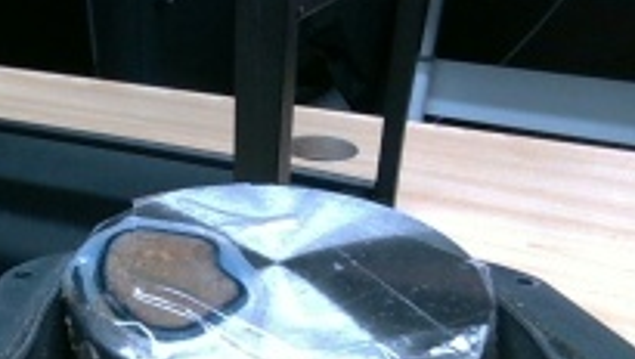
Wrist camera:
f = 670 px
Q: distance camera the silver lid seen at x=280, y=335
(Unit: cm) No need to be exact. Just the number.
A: 7
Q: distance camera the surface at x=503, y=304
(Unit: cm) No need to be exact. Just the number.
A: 9
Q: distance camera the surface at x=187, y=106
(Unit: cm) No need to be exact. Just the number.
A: 49
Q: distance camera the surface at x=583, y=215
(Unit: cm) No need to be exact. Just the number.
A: 40
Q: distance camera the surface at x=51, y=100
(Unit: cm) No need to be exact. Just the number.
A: 49
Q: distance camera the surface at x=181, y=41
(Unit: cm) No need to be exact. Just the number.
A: 184
